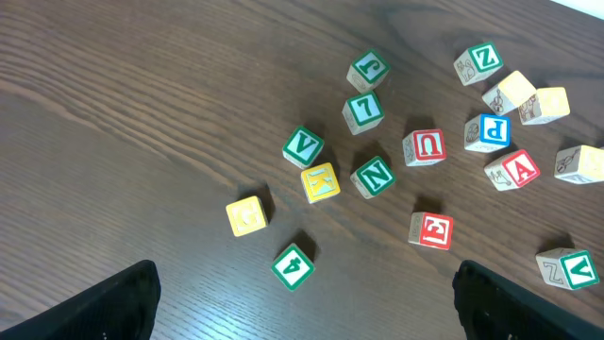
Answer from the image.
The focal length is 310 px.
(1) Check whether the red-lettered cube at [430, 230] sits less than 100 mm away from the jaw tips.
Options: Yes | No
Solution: No
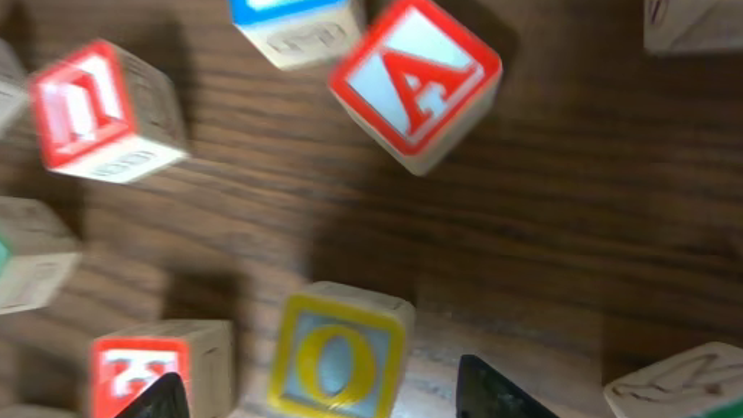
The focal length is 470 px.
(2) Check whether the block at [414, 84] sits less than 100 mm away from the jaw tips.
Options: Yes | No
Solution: Yes
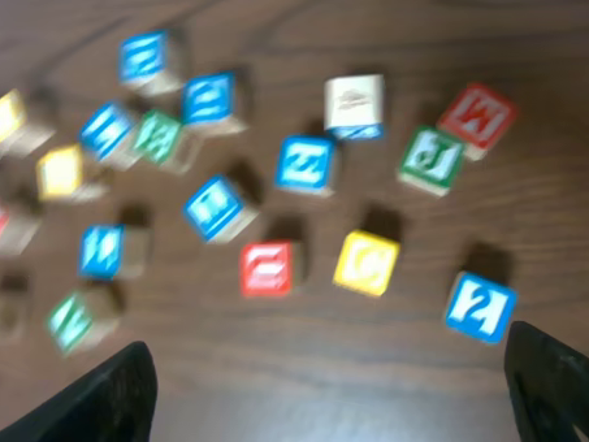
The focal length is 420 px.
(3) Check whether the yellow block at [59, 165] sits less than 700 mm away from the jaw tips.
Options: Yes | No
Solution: Yes
